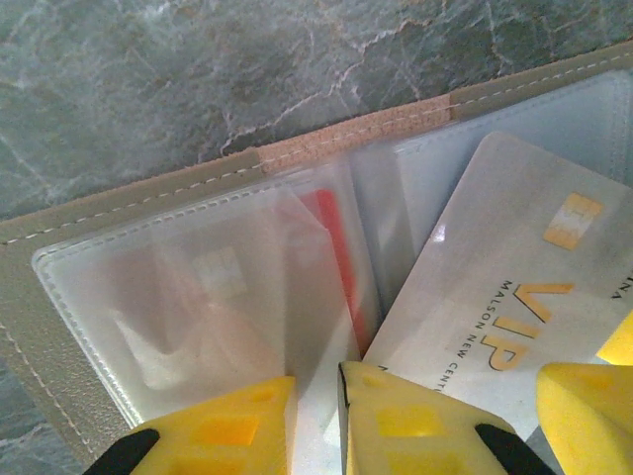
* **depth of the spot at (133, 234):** 73 mm
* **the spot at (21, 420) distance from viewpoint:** 89 mm
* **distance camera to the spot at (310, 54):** 77 mm
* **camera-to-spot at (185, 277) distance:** 76 mm
